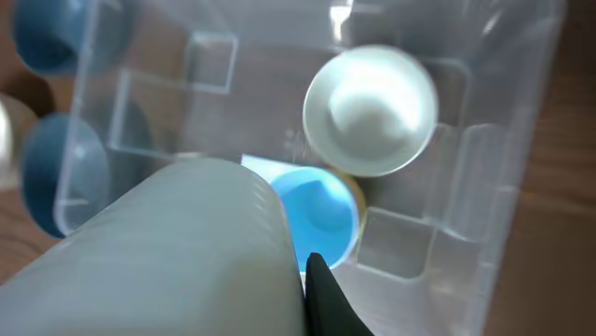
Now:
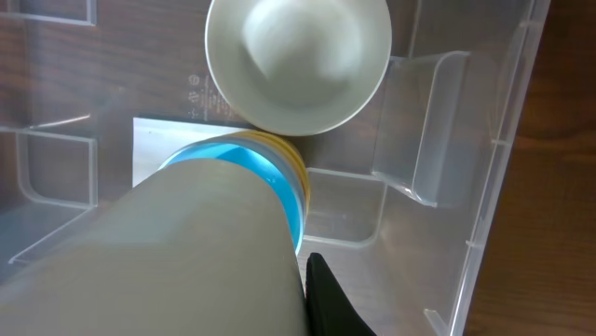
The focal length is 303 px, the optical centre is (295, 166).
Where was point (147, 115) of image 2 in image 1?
[254, 153]
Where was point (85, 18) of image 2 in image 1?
[225, 85]
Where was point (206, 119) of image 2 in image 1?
[293, 161]
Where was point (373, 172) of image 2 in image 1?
[425, 217]
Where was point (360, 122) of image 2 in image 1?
[415, 174]
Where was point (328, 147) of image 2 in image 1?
[388, 192]
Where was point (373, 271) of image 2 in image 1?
[419, 307]
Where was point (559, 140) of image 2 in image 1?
out of view
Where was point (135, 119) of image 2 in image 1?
[243, 155]
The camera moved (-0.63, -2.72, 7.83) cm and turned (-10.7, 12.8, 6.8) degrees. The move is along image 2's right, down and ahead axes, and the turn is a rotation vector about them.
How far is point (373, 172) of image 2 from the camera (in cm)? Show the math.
Same point in image 1: (425, 217)
Lens distortion: small
Without the rotation = (425, 217) rotated by (10.7, -12.8, -6.8) degrees = (351, 148)
Disparity in y = 148 − 172 = -24 px
Pixels from centre = 148 − 166 = -18 px
Depth = (focal length × move down − pixels from centre × move ahead) ÷ disparity = (303 × (-2.72) − (-18) × 7.83) ÷ (-24) = (-824.16 − (-140.94)) ÷ (-24) = -683.22 ÷ (-24) = 28.5 cm
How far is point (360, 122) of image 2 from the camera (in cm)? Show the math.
Same point in image 1: (415, 174)
Lens distortion: small
Without the rotation = (415, 174) rotated by (10.7, -12.8, -6.8) degrees = (340, 108)
Disparity in x = 340 − 360 = -20 px
Pixels from centre = 340 − 295 = 45 px
Depth = (focal length × move right − pixels from centre × move ahead) ÷ disparity = (303 × (-0.63) − 45 × 7.83) ÷ (-20) = (-190.89 − 352.35) ÷ (-20) = -543.24 ÷ (-20) = 27.2 cm
